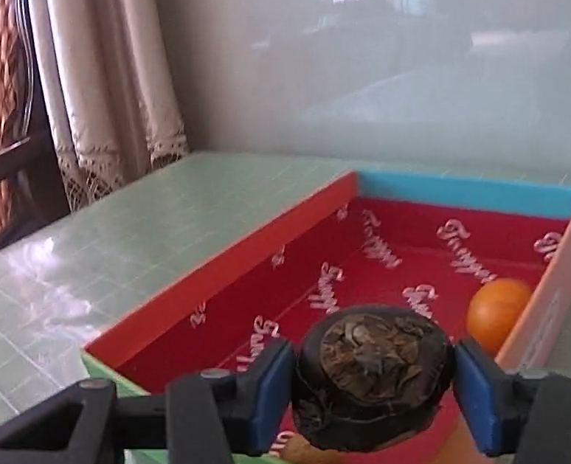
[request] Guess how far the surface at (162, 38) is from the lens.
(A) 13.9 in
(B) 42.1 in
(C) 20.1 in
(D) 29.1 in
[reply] D
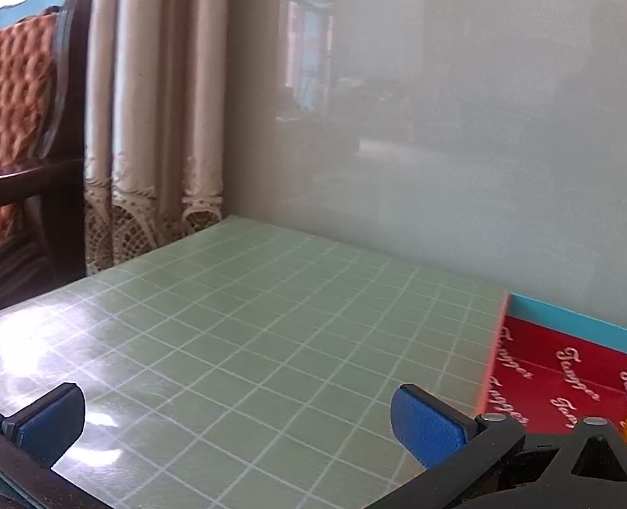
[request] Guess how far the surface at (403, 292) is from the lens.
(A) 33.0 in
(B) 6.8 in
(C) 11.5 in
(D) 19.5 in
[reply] D
